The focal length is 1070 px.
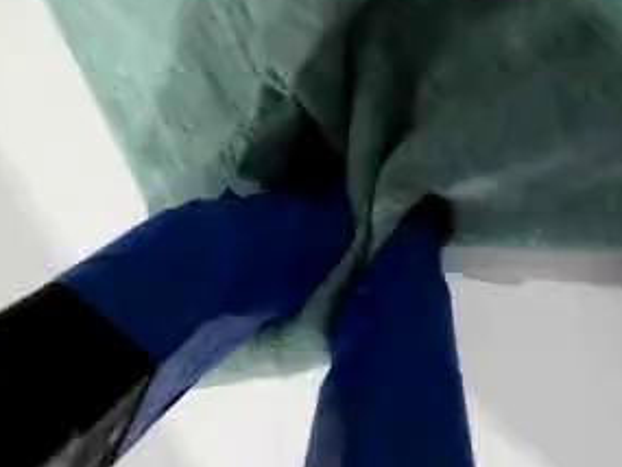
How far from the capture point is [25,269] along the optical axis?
0.19m

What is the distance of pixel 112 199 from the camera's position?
0.17 meters

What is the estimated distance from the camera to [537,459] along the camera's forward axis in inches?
5.87

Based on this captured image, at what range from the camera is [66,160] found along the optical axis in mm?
172

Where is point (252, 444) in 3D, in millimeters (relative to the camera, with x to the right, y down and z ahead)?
(-10, 37, 185)

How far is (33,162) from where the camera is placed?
17.5cm

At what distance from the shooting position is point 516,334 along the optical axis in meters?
0.14

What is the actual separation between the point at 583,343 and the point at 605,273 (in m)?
0.01

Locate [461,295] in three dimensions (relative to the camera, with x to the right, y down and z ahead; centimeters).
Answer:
(2.1, 0.9, 14.6)

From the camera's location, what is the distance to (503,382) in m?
0.15

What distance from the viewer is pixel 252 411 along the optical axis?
0.18m

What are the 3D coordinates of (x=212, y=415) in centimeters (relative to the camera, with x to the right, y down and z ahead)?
(-1.7, 3.2, 18.7)

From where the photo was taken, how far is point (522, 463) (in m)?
0.15

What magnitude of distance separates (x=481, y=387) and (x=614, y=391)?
1.9 centimetres

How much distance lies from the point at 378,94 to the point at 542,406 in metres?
0.05
